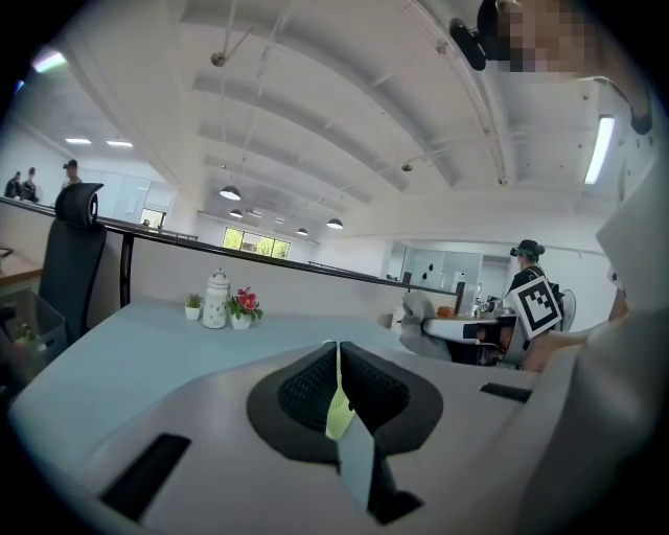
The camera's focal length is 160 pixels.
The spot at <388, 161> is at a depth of 327 cm.
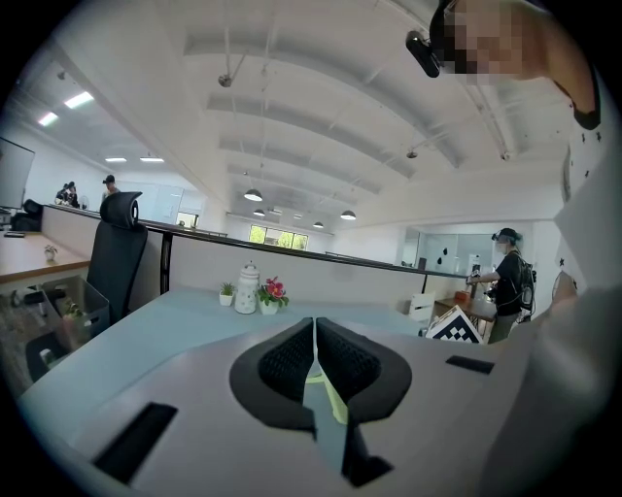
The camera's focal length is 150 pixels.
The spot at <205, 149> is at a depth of 276 cm.
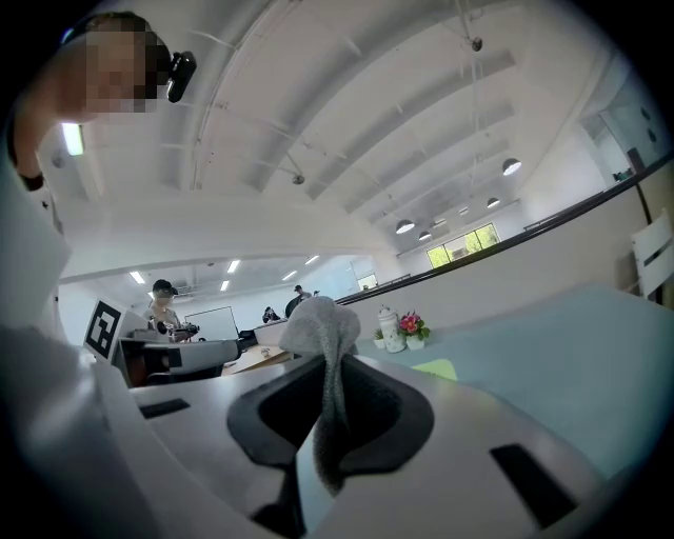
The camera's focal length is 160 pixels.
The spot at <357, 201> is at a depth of 448 cm.
